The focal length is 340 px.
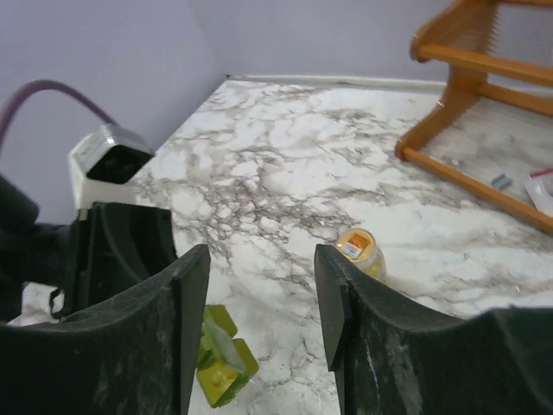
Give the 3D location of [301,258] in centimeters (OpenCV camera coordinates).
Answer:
(3.2, 6.7, 46.0)

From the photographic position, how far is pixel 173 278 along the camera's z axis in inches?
3.99

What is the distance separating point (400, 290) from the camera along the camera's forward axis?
15.33 inches

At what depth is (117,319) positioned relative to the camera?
7.0 centimetres

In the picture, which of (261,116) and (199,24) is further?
(199,24)

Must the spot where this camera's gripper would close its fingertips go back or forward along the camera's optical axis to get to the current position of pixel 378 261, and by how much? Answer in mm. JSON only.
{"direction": "forward", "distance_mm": 191}

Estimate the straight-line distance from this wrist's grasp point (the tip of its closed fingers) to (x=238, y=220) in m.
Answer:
0.400

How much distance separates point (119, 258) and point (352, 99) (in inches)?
20.84

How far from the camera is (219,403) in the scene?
219 mm

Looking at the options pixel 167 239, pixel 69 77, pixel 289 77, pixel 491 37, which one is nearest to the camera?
pixel 167 239

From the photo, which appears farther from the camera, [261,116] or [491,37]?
[261,116]

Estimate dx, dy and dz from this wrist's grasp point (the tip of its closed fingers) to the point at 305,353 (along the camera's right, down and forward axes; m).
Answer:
(0.038, 0.144, 0.233)

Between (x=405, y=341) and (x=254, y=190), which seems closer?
(x=405, y=341)

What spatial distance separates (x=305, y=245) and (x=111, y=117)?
51.3 centimetres

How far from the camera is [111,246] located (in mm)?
240

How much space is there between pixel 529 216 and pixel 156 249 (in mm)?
386

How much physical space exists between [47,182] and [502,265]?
2.453ft

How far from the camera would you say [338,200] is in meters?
0.501

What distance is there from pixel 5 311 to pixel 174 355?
0.281 metres

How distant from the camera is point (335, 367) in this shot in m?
0.107

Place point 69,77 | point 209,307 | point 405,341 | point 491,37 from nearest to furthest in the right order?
1. point 405,341
2. point 209,307
3. point 491,37
4. point 69,77

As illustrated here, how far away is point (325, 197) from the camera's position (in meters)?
0.513

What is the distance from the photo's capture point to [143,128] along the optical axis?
77.0cm

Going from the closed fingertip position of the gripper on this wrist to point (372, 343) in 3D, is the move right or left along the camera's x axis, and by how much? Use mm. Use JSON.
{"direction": "right", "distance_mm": 26}

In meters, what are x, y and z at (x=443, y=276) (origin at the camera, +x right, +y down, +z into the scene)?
(0.187, 0.076, 0.383)

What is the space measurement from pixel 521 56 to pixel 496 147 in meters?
0.141

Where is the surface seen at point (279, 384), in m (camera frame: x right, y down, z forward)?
(0.002, 0.192, 0.370)
